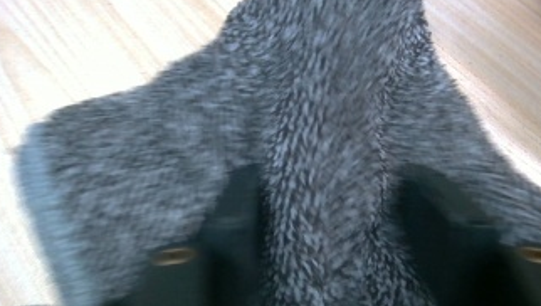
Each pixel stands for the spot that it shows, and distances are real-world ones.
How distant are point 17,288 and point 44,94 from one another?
0.216 ft

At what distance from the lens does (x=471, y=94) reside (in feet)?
0.39

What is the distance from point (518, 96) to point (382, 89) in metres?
0.06

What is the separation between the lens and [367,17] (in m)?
0.11

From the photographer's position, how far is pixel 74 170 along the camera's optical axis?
3.91 inches

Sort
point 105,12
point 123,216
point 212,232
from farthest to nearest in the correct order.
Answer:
point 105,12 → point 123,216 → point 212,232

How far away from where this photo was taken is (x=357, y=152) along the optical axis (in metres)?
0.10

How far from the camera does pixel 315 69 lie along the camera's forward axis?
103 mm

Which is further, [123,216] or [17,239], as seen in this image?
[17,239]

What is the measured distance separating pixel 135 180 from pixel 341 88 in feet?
0.20

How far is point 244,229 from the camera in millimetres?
72

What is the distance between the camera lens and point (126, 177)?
0.10m

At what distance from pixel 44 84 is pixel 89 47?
2.1 centimetres

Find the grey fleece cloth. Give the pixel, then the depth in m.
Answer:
(326,110), 0.098 m

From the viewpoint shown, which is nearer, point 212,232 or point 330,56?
point 212,232

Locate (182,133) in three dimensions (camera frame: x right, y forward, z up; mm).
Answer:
(-23, 101, 5)

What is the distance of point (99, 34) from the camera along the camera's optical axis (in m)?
0.14

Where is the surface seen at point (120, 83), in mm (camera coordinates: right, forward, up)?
(-53, 137, 25)
